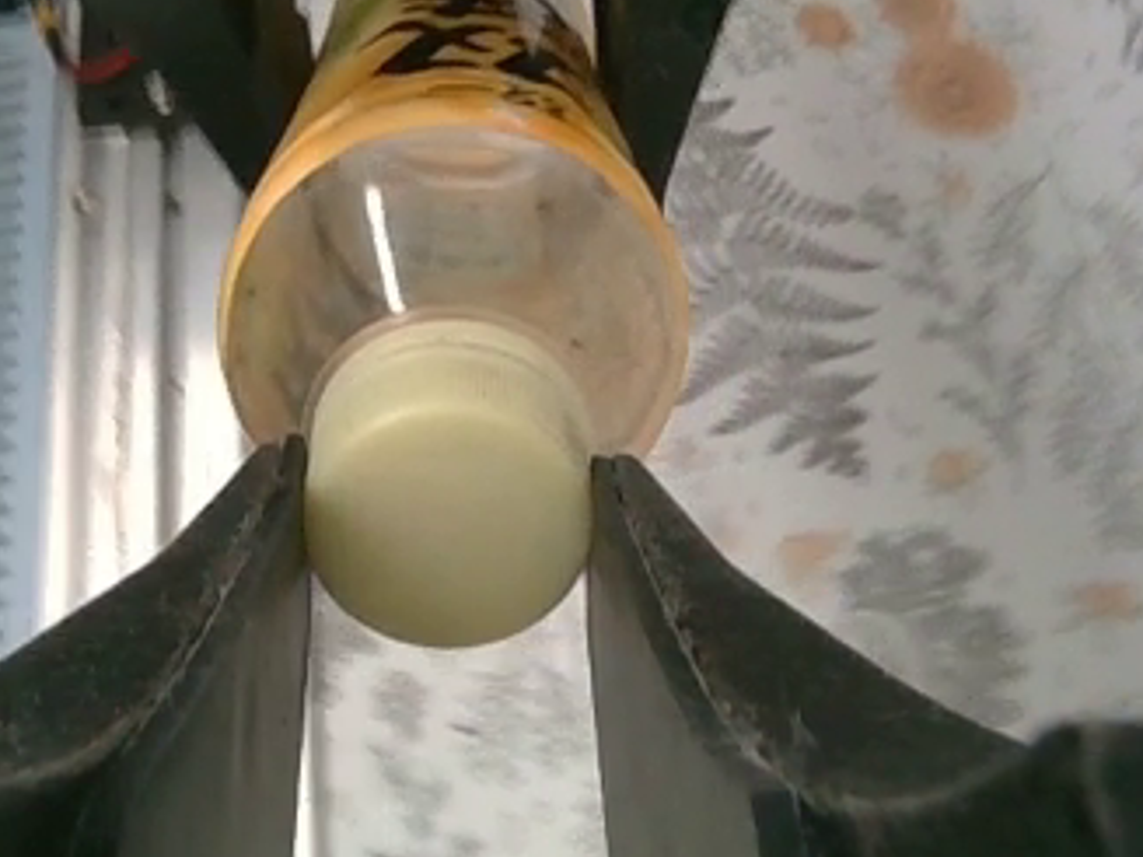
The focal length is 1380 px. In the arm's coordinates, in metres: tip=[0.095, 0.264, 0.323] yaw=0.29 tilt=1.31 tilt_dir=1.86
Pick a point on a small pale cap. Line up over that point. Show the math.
Small pale cap: at (449, 477)
Spot straight below the gripper: (455, 479)
Error right in the image: about 0.000 m
Error up in the image: about -0.004 m
Image right, in the arm's axes = (cos(yaw), sin(yaw)) = (cos(0.29), sin(0.29)) = (0.958, 0.286)
Image up, in the arm's axes = (-sin(yaw), cos(yaw)) = (-0.286, 0.958)
Move = error right * image right + error up * image up = 0.000 * (0.958, 0.286) + (-0.004) * (-0.286, 0.958) = (0.001, -0.004) m
Target = tip + move = (0.095, 0.264) + (0.001, -0.004) = (0.096, 0.260) m
Distance to move = sqrt(0.001^2 + (-0.004)^2) = 0.004 m
Lined up before the move (within 0.02 m)? 0.004 < 0.02, so yes
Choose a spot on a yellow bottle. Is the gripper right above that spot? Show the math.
Yellow bottle: at (449, 152)
Spot straight below the gripper: (455, 479)
Error right in the image: about -0.001 m
Error up in the image: about 0.042 m
Image right, in the arm's axes = (cos(yaw), sin(yaw)) = (cos(0.29), sin(0.29)) = (0.958, 0.286)
Image up, in the arm's axes = (-sin(yaw), cos(yaw)) = (-0.286, 0.958)
Move = error right * image right + error up * image up = -0.001 * (0.958, 0.286) + 0.042 * (-0.286, 0.958) = (-0.013, 0.040) m
Target = tip + move = (0.095, 0.264) + (-0.013, 0.040) = (0.082, 0.304) m
Distance to move = sqrt((-0.013)^2 + 0.040^2) = 0.042 m
Lined up (within 0.02 m)? 0.042 >= 0.02, so no
